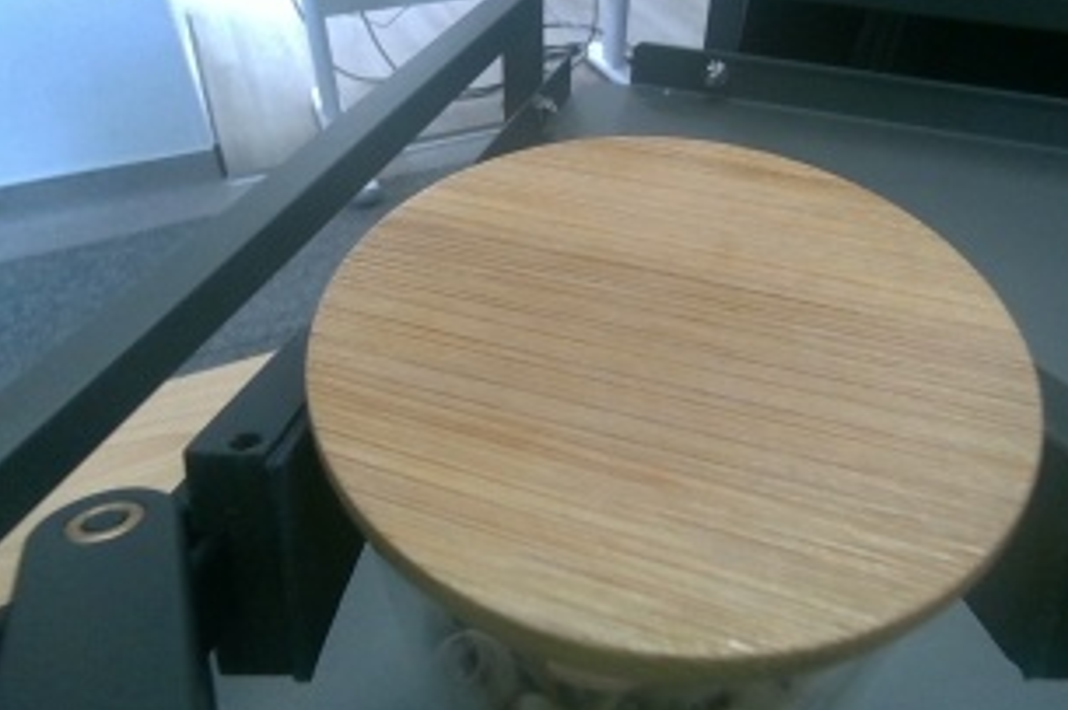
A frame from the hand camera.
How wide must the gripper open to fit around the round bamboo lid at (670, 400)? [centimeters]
It measures about 5.4 centimeters.
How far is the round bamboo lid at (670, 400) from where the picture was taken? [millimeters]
I'd say 56 millimeters.
